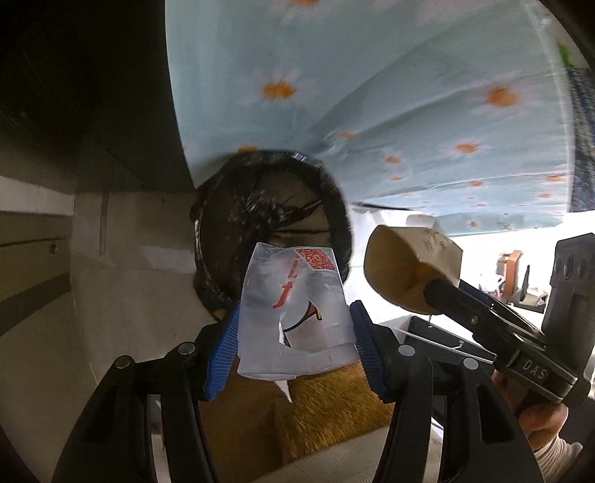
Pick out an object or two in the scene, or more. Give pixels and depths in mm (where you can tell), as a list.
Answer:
- bin (238, 207): 386 mm
- clear plastic wrapper (294, 309)
- cup (408, 274): 144 mm
- daisy-print blue tablecloth (372, 93): 128 mm

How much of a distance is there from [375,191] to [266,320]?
0.40m

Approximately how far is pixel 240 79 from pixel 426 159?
216 mm

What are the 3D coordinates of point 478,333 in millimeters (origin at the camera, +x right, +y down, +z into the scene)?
(104, 49, 96)

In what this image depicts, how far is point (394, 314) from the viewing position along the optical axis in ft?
3.94

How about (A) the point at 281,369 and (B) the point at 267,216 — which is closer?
(A) the point at 281,369

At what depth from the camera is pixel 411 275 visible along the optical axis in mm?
142

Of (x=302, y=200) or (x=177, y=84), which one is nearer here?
(x=177, y=84)

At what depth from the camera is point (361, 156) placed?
27.1 centimetres

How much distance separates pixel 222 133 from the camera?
204 millimetres

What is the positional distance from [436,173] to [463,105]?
0.574 feet

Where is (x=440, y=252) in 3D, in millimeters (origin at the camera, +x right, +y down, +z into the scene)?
(109, 3, 152)

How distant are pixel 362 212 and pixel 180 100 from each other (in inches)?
39.61

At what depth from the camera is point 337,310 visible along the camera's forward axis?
107mm

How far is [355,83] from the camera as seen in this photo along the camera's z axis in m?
0.12

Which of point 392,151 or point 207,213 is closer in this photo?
point 392,151

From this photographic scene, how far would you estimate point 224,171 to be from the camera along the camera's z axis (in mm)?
276

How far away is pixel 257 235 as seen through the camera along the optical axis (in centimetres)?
45.0
